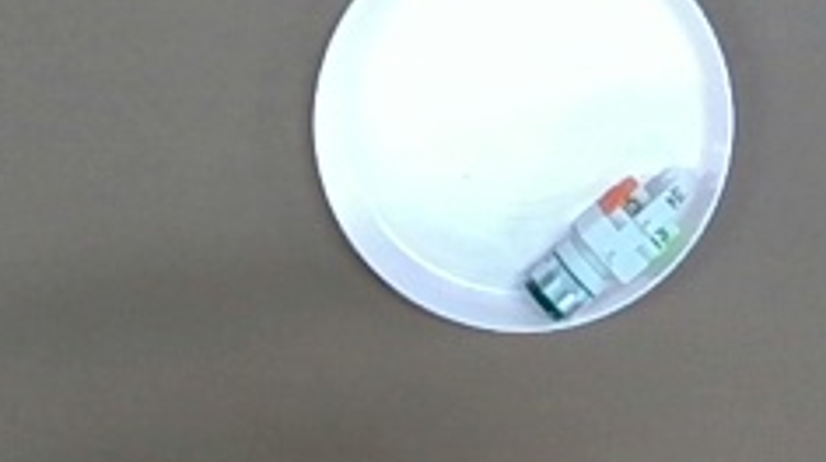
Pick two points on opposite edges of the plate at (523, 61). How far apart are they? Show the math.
Real size ≈ 18.4 cm
Opposite edges: (316, 122), (733, 122)
Size in the image = 733 - 316 = 417 px
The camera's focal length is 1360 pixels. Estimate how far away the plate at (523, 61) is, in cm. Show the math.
Depth = focal length × real size / size in the image = 1360 × 18.4 / 417 = 60.0 cm
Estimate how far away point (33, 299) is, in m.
0.626
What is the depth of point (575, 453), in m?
0.639
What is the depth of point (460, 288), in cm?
61.7
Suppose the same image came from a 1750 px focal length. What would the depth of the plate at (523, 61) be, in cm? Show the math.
Depth = focal length × real size / size in the image = 1750 × 18.4 / 417 = 77.2 cm
